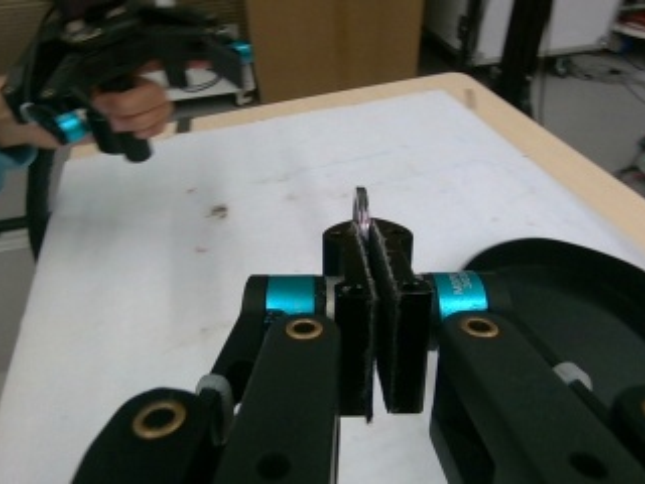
How far into the scene is the spot at (134, 234), counting from the camera? In meters, please. 0.419
What is the distance between the camera and the spot at (200, 105)? In meters, please. 2.097
Tell me how far it is between the spot at (134, 234) and the spot at (200, 105). In meters, please. 1.844
What depth does the camera see the spot at (631, 307) at? In meters, please. 0.323
How far from the camera would you say the spot at (228, 311) is? In meters, please. 0.343
Would you say the spot at (311, 196) or the spot at (379, 77) is farther from the camera? spot at (379, 77)
i need the depth for the spot at (248, 23)
In meters, please. 1.747
